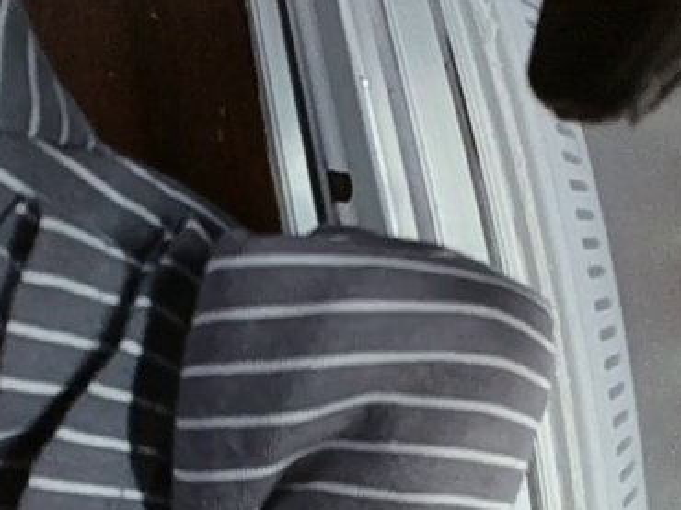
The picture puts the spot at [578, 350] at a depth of 19.9 centimetres.
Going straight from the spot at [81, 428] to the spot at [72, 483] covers 0.6 centimetres.
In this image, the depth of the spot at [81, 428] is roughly 6.5 centimetres.
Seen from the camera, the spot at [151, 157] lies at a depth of 10.8 centimetres.
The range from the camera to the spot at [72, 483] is 6.2 centimetres.
